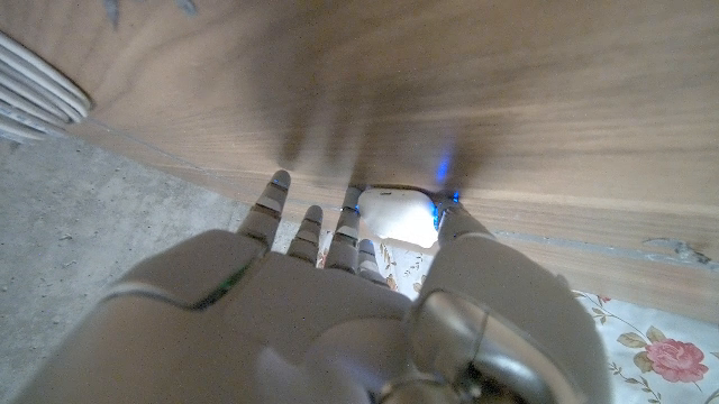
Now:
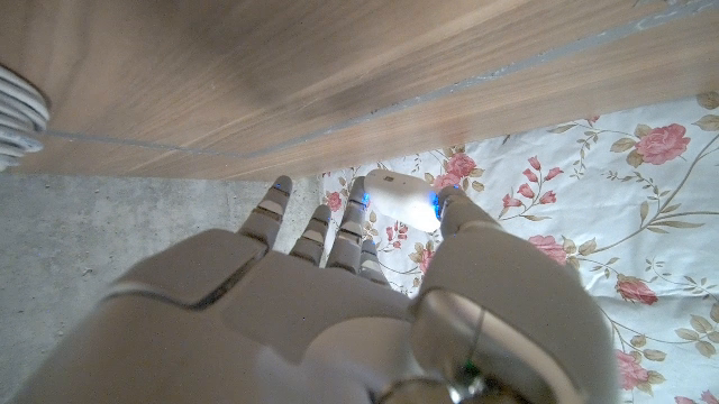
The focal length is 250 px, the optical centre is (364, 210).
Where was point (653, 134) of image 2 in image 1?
[667, 344]
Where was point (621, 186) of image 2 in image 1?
[624, 387]
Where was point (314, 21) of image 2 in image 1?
[328, 142]
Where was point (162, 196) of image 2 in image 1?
[172, 195]
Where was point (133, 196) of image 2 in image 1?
[146, 185]
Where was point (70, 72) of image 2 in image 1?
[115, 95]
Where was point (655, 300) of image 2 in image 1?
out of view
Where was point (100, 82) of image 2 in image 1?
[139, 109]
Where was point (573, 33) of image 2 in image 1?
[581, 236]
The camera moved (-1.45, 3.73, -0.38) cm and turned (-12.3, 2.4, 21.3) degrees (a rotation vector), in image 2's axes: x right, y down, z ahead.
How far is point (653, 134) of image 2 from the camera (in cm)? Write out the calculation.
In image 1: (667, 344)
Lens distortion: small, but non-square pixels can throw off triangulation
Depth by eye ~ 34.0 cm
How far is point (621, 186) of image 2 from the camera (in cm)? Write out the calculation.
In image 1: (624, 387)
Lens distortion: small, but non-square pixels can throw off triangulation
Depth by eye ~ 36.4 cm
